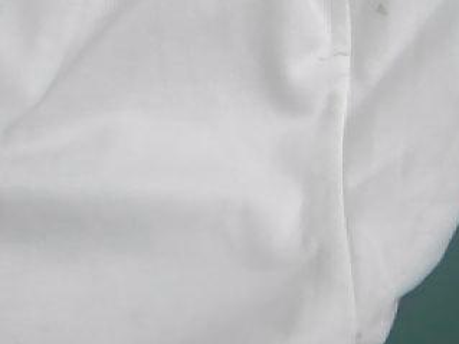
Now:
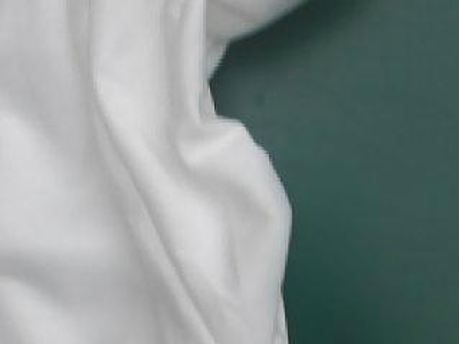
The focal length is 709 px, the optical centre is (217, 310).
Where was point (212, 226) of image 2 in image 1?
[292, 221]
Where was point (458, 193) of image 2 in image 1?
out of view
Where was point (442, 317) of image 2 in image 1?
out of view
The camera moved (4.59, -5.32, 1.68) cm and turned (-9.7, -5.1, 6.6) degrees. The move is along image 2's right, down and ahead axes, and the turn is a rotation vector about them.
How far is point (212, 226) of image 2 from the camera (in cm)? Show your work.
Same point in image 1: (292, 221)
Lens distortion: small
Corrected for the turn = (292, 221) rotated by (9.7, 5.1, -6.6) degrees = (342, 81)
Parallax in y = 81 − 226 = -145 px
Pixels from centre = 81 − 310 = -229 px
Depth = (focal length × move down − pixels from centre × move ahead) ÷ parallax = (709 × (-5.32) − (-229) × 1.68) ÷ (-145) = (-3771.88 − (-384.72)) ÷ (-145) = -3387.16 ÷ (-145) = 23.4 cm
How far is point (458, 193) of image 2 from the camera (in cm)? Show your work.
Same point in image 1: out of view, so can't triangulate
Estimated depth ≈ 23.8 cm
